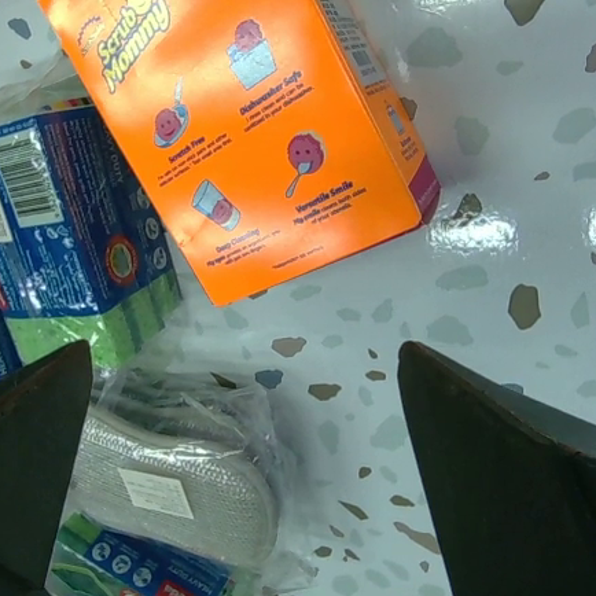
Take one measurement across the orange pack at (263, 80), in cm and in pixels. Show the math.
Real span ~ 10.6 cm
Edge pixels: (125, 152), (360, 30)
Apparent span = sqrt((360 - 125)**2 + (152 - 30)**2) = 265 px
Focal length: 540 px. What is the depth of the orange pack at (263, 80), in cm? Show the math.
Depth = focal length * real span / apparent span = 540 * 10.6 / 265 = 21.6 cm
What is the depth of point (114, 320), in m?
0.25
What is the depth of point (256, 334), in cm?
29.4
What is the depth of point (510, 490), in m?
0.09
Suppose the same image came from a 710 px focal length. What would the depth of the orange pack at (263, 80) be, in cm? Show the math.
Depth = focal length * real span / apparent span = 710 * 10.6 / 265 = 28.4 cm
